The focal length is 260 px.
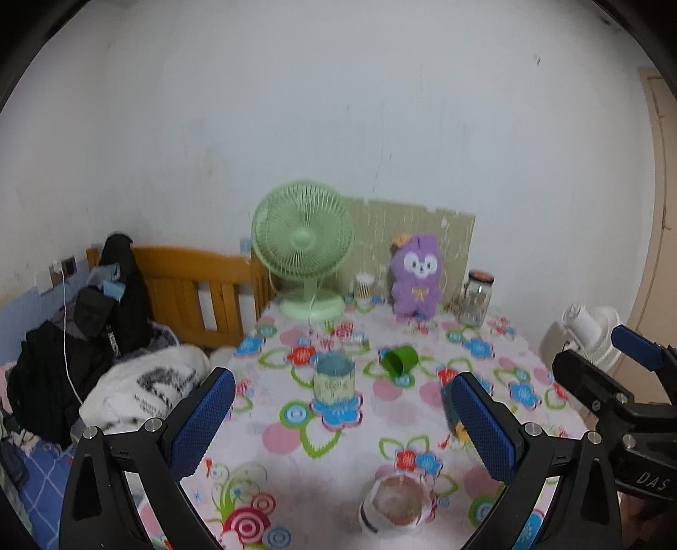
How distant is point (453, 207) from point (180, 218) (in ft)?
2.764

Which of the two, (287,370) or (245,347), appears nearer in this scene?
(287,370)

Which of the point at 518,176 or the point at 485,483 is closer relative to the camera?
the point at 485,483

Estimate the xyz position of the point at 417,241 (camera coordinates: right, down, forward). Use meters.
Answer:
(0.205, -0.145, 0.668)

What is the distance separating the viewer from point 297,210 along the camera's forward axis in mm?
487

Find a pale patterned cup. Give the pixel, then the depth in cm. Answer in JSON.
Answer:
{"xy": [334, 378], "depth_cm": 35.9}

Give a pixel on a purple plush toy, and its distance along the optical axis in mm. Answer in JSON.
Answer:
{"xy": [417, 275], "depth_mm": 641}

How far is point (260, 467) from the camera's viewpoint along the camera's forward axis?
0.271 metres

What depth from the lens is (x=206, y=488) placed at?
22.4cm

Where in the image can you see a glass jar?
[476, 298]

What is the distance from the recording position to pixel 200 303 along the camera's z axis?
0.823 m

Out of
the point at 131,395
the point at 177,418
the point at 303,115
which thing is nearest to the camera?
the point at 177,418

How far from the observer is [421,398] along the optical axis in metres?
0.404

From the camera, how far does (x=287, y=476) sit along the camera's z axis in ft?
0.870

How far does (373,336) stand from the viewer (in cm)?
58.0

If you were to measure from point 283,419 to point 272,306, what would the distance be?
37.4 cm

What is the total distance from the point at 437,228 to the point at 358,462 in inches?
24.19

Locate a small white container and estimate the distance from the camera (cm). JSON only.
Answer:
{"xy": [365, 286], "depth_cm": 71.3}

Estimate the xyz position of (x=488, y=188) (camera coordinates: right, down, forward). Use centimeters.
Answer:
(42.3, -30.8, 61.5)

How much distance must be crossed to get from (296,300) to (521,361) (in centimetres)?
59.0

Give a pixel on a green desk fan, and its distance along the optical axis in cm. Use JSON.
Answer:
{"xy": [303, 250], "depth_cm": 51.0}

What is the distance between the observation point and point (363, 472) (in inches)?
10.98
